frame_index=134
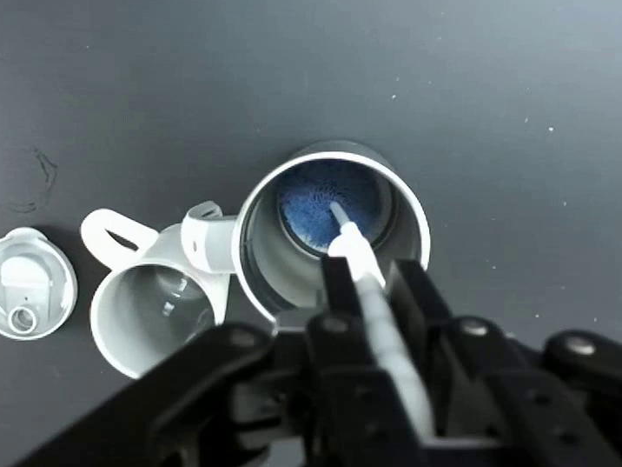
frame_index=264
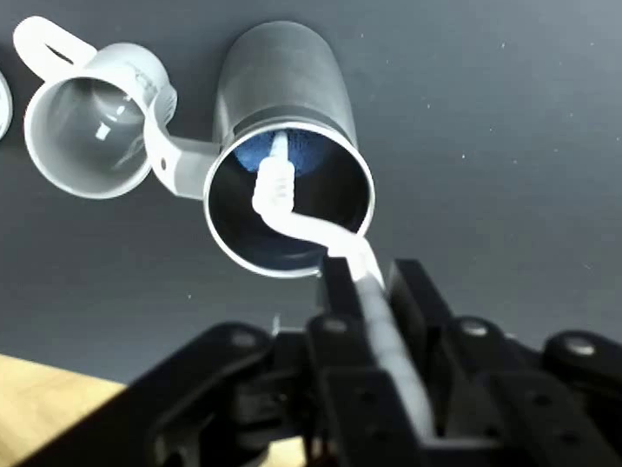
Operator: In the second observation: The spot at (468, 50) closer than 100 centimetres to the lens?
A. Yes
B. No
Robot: A. Yes
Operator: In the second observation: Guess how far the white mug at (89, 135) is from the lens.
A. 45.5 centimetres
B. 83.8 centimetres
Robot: A. 45.5 centimetres
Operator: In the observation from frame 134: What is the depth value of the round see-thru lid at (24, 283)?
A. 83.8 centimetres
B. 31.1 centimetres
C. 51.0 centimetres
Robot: C. 51.0 centimetres
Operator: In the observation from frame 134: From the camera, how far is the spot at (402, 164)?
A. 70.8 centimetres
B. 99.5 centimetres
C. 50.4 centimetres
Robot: C. 50.4 centimetres
